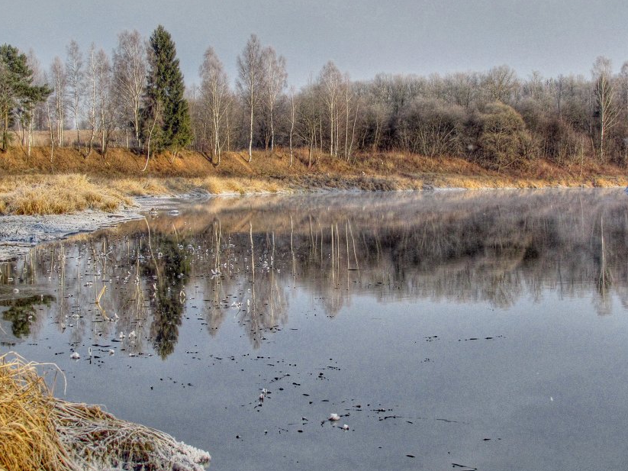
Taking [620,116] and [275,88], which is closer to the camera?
[275,88]

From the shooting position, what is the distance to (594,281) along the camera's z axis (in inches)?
411

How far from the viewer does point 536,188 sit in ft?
201

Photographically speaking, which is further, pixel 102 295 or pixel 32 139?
pixel 32 139

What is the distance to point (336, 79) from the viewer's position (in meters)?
65.2

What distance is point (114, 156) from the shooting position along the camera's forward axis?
175 feet

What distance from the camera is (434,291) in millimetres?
9622

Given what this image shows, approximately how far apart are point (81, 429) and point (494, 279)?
813cm

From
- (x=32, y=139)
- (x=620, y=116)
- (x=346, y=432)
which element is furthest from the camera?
(x=620, y=116)

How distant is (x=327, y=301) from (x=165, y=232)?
10.4 m

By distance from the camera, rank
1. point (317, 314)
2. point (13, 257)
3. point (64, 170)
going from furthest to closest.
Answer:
1. point (64, 170)
2. point (13, 257)
3. point (317, 314)

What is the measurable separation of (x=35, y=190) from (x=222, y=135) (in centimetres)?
4202

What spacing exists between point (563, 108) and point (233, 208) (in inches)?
2418

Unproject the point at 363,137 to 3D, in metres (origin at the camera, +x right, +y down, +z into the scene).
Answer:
(5.76, -11.42, 72.28)

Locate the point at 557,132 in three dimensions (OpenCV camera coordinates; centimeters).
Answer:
(2877, -1218, 7392)

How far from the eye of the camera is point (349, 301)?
897cm

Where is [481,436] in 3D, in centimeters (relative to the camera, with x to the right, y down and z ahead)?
(117, 141, 438)

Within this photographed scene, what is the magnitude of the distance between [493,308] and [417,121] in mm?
65835

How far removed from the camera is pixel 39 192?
22.5 meters

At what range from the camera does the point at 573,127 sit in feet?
250

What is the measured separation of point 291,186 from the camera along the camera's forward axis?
5093cm

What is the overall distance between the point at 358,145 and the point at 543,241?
57.4 meters

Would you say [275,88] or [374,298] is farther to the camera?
[275,88]
